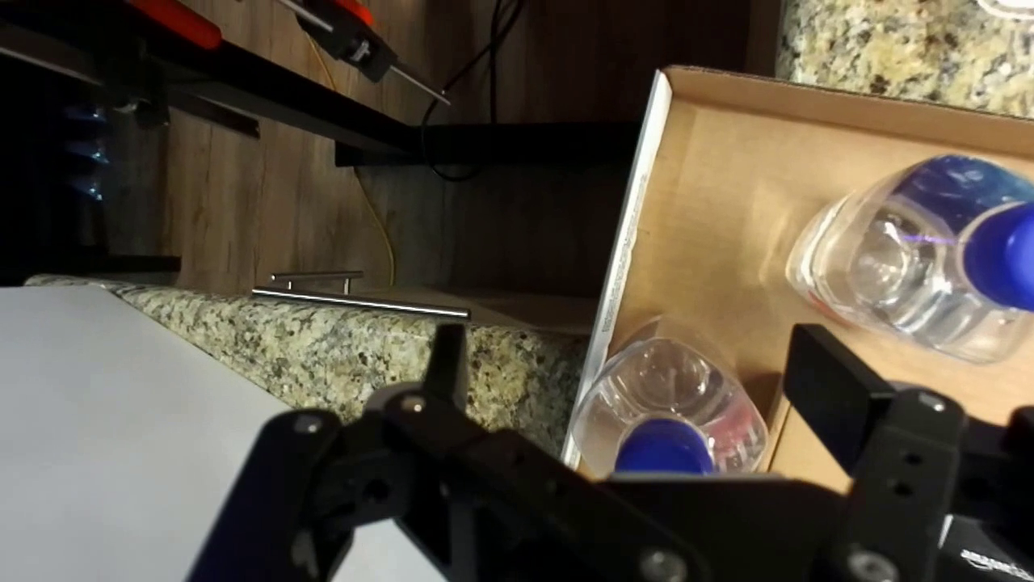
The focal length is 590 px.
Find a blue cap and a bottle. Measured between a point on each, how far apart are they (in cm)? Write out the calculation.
Blue cap: at (666, 447), depth ≈ 17.8 cm
Bottle: at (910, 263), depth ≈ 20.3 cm
Gap across the image ≈ 10.6 cm
Depth gap = 20.3 - 17.8 = 2.5 cm
Distance = sqrt(gap across the image^2 + depth gap^2) = sqrt(10.6^2 + 2.5^2) = 10.9 cm
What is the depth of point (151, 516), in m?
0.266
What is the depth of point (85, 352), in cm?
36.7
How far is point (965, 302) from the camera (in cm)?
18.5
